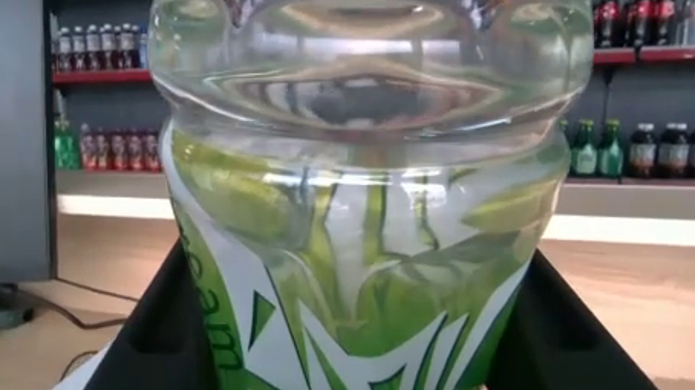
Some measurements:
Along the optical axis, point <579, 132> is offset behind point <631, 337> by 1280 millimeters.
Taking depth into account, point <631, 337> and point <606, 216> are 180 millimeters apart.
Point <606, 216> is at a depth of 388 millimeters.
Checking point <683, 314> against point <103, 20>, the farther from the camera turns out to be point <103, 20>.
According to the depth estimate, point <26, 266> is 449 millimeters from the camera.
